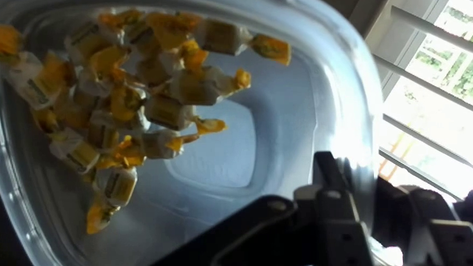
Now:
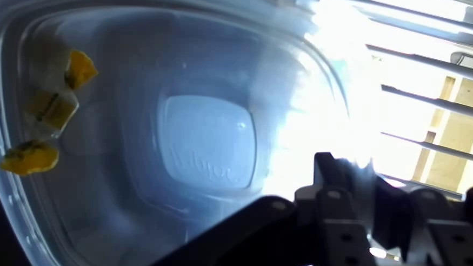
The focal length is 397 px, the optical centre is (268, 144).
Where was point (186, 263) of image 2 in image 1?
on the gripper
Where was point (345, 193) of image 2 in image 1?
on the gripper
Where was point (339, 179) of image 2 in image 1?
on the gripper
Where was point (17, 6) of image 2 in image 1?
moved
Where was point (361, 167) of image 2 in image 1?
moved
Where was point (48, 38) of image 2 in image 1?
moved
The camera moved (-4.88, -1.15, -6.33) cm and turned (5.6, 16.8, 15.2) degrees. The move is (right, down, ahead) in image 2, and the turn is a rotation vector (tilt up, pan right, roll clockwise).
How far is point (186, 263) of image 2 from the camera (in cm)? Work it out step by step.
Match in image 1: it moves with the camera, so can't triangulate
Estimated depth ≈ 9.5 cm
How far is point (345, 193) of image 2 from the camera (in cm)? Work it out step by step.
Match in image 1: it moves with the camera, so can't triangulate
Estimated depth ≈ 12.8 cm
